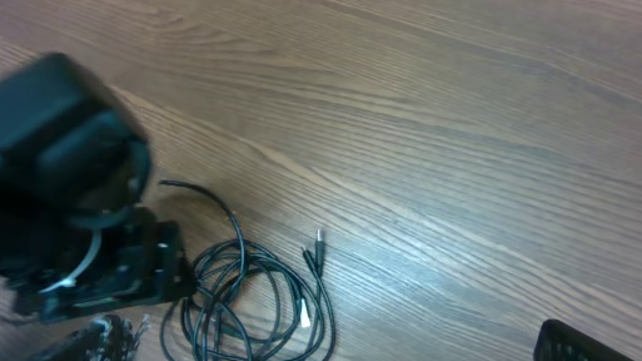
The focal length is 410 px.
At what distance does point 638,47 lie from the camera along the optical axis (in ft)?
1.49

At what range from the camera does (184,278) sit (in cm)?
35.2

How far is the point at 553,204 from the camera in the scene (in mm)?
419

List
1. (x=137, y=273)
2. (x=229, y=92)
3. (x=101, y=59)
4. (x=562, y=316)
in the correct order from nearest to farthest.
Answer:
1. (x=137, y=273)
2. (x=562, y=316)
3. (x=229, y=92)
4. (x=101, y=59)

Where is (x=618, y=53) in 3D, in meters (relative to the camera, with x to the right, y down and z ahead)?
(0.347, -0.148, 0.455)

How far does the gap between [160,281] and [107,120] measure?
0.13m

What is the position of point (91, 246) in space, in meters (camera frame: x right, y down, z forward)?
(-0.152, 0.044, 0.274)

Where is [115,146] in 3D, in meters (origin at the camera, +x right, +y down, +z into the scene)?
(-0.110, -0.018, 0.223)

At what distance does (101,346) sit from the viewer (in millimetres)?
81

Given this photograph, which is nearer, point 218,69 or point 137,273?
point 137,273

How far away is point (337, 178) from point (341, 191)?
0.01m

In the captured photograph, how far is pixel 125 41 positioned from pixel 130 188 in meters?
0.40

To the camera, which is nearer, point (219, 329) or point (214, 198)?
point (219, 329)

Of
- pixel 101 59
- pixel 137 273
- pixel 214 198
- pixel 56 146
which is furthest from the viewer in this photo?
pixel 101 59

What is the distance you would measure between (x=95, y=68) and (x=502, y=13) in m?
0.53

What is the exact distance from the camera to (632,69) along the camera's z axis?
44.7 centimetres

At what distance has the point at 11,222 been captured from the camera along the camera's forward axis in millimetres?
220

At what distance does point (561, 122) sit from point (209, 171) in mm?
408

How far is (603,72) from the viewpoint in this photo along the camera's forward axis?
1.482ft

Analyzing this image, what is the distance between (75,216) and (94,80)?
7.9 centimetres

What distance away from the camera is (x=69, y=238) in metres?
0.26

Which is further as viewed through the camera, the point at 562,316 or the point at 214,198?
the point at 214,198

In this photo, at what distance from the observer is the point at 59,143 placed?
0.20 meters
